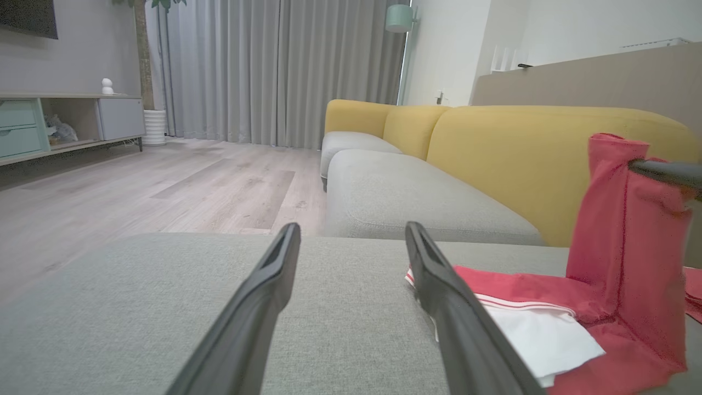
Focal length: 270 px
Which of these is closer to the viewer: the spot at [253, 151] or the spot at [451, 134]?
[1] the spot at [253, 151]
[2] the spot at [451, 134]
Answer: [2] the spot at [451, 134]
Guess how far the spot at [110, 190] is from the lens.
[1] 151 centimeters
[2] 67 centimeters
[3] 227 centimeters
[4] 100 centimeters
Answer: [1] 151 centimeters
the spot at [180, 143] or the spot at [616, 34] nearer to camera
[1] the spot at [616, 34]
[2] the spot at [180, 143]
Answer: [1] the spot at [616, 34]
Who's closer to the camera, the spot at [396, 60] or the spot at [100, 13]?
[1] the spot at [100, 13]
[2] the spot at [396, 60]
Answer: [1] the spot at [100, 13]
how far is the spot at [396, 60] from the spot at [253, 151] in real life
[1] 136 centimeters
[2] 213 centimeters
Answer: [2] 213 centimeters
